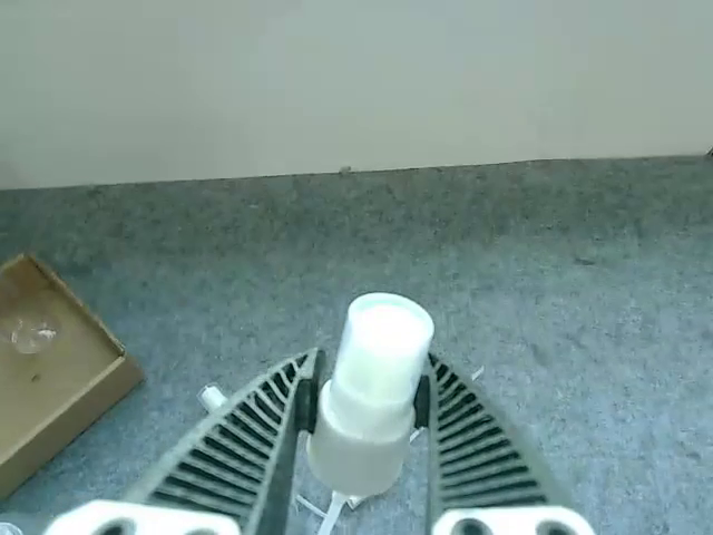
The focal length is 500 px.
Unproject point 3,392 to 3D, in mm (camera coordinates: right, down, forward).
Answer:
(-295, 100, 405)

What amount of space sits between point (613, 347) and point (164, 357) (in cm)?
37.4

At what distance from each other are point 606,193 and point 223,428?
1.682ft

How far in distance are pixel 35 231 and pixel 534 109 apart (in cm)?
50.6

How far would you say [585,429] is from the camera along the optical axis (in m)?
0.38

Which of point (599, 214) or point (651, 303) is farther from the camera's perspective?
point (599, 214)

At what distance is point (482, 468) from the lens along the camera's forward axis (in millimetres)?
88

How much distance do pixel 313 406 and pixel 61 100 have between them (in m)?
0.46

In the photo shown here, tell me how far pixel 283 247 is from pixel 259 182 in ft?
0.31

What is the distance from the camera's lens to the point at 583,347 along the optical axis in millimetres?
419

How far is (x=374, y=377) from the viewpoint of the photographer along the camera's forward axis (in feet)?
0.35

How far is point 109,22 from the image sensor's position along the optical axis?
1.297 feet

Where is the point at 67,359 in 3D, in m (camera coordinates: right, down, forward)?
(-0.252, 0.076, 0.421)

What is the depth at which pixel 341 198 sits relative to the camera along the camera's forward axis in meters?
0.52

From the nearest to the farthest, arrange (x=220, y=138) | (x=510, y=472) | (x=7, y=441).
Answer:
(x=510, y=472), (x=7, y=441), (x=220, y=138)

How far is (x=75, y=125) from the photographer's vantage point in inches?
18.68

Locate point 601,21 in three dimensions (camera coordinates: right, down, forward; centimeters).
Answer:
(19.0, -20.2, 41.2)

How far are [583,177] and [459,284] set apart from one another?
0.20 m

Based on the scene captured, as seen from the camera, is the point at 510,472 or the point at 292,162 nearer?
the point at 510,472

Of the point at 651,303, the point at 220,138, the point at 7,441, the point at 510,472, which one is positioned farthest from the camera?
the point at 220,138

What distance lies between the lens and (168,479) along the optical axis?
0.08 meters

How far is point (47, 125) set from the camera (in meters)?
0.47

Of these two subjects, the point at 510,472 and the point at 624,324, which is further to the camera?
the point at 624,324
